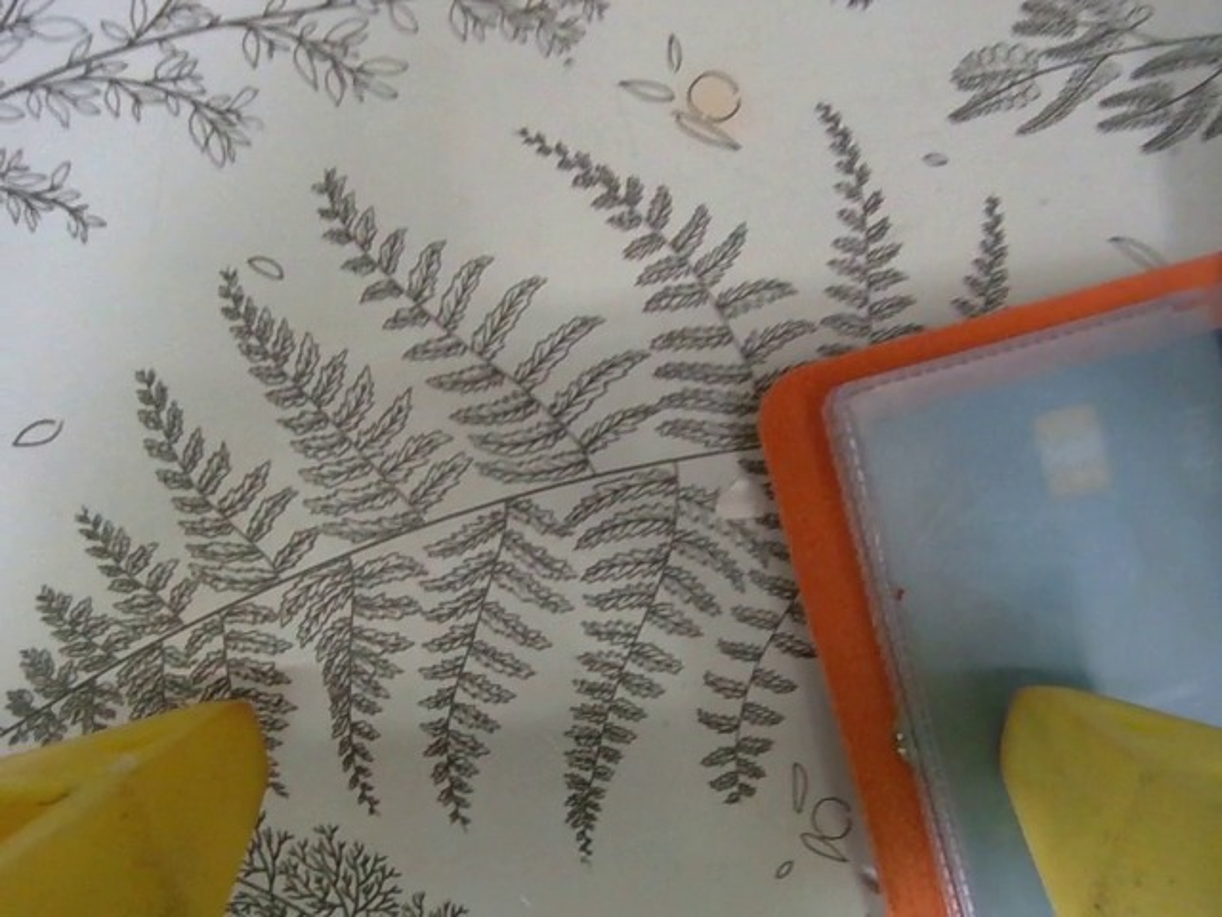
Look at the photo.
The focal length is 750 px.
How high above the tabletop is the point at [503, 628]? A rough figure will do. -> 0 mm
